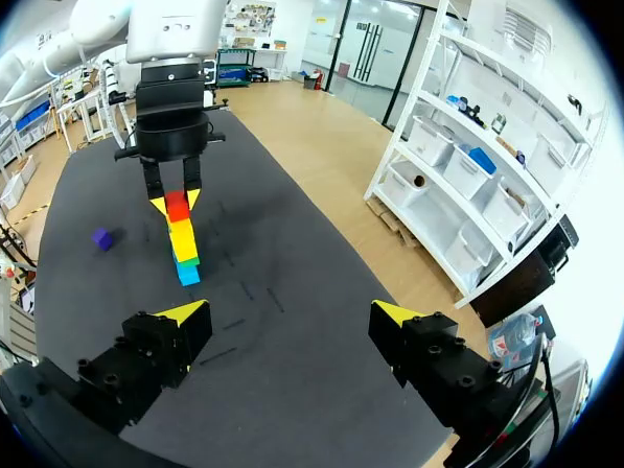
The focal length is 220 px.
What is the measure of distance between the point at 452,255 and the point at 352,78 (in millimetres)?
3055

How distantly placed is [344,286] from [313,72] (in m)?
4.088

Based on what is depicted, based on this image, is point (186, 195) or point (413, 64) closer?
point (186, 195)

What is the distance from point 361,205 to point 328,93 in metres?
2.811

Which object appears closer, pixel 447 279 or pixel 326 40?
pixel 447 279

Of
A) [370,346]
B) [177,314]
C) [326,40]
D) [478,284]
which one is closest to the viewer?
[177,314]

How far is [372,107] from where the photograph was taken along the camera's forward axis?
2.931m

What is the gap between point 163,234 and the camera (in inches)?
13.52

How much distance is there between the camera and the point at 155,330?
0.186 ft

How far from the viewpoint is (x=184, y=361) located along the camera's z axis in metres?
0.065

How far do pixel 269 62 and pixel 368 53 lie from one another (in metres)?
1.596

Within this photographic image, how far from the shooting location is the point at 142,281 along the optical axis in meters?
0.278

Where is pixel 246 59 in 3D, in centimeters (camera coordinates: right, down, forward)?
(-90.3, -251.1, 232.5)

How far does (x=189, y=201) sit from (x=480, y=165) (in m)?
1.359

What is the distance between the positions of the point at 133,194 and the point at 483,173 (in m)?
1.451

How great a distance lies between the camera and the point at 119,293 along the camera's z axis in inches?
9.85

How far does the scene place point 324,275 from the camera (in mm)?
377

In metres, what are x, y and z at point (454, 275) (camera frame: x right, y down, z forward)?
(0.945, 0.279, 1.230)

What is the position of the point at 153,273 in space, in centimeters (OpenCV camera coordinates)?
(-26.1, 6.8, 29.4)

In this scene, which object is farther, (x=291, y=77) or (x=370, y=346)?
(x=291, y=77)

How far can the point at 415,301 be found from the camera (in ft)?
4.012

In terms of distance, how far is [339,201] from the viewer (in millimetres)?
1625

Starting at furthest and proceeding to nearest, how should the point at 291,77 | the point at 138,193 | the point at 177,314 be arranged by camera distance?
the point at 291,77
the point at 138,193
the point at 177,314
